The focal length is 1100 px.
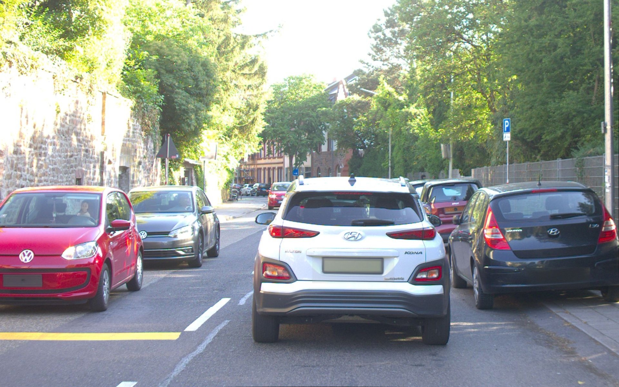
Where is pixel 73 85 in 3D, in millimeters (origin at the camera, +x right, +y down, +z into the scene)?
(-5133, -2253, 24173)

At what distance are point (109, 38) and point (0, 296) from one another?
15387mm

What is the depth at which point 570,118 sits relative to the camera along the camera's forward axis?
30.7 meters

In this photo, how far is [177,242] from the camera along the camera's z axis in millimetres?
18579

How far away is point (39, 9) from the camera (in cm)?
2536

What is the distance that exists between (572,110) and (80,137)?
11.9 metres

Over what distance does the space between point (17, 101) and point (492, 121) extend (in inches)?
1018

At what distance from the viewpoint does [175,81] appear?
38.6 m

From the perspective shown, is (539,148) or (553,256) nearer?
(553,256)

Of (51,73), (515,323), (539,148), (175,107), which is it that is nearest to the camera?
(515,323)

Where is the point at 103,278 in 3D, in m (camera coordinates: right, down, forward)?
(-2.32, 1.00, 12.52)

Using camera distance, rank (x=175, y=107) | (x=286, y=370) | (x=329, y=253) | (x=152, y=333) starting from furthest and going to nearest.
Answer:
(x=175, y=107) → (x=152, y=333) → (x=329, y=253) → (x=286, y=370)

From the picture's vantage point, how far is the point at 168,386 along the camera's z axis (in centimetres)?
811

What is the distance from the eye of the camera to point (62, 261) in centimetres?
1237

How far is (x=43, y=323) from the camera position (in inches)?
464

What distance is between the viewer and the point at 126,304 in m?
13.4

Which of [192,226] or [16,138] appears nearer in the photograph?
[192,226]

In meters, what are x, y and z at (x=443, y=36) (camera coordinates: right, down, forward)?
(4.96, -5.54, 40.25)

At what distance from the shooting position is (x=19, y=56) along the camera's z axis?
20.8 metres

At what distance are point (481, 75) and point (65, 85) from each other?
2557 centimetres

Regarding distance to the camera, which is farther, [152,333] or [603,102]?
[603,102]

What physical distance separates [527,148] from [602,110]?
6.72 m

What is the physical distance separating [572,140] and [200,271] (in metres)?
15.9
